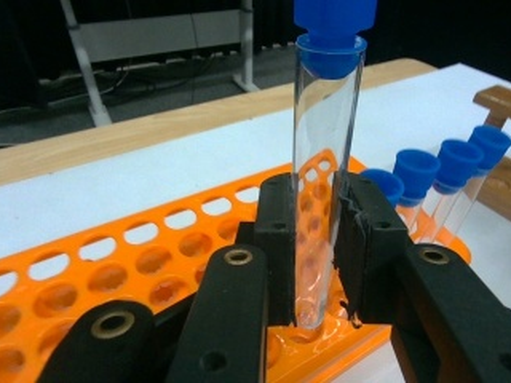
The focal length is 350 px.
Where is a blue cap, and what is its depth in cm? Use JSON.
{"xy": [417, 163], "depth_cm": 12.9}
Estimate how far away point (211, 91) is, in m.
1.812
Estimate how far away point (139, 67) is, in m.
1.959
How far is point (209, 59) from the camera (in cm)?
214.5
